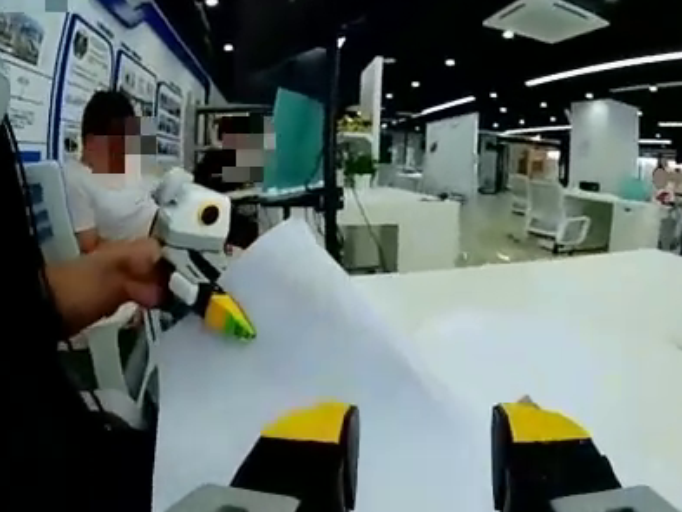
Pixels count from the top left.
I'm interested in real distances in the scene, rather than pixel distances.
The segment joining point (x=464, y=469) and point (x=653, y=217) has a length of 375 centimeters.
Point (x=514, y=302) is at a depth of 52 centimeters.
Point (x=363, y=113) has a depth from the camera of 365 centimeters.
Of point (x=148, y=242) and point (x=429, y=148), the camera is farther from point (x=429, y=148).
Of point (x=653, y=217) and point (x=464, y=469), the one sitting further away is point (x=653, y=217).
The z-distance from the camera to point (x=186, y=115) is 412 centimeters.
